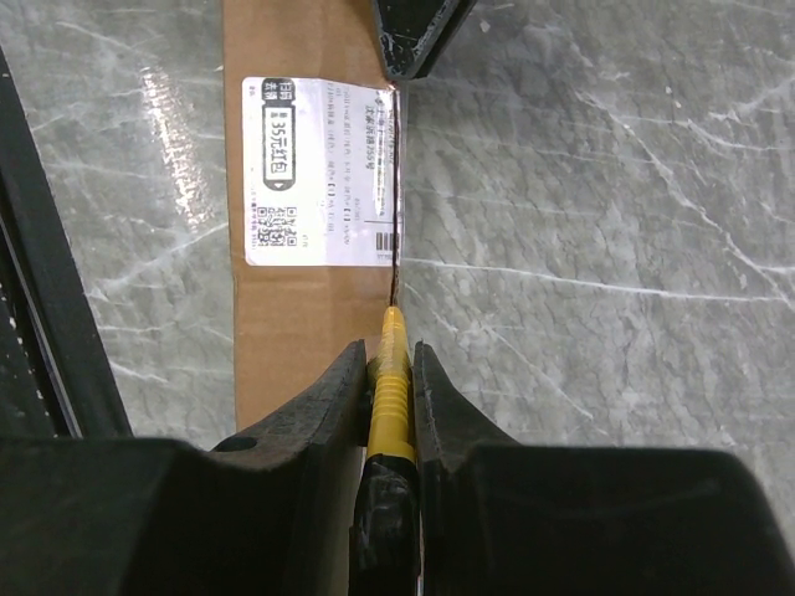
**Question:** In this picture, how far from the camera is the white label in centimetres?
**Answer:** approximately 20 centimeters

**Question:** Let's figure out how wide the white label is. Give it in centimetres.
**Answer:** approximately 6 centimeters

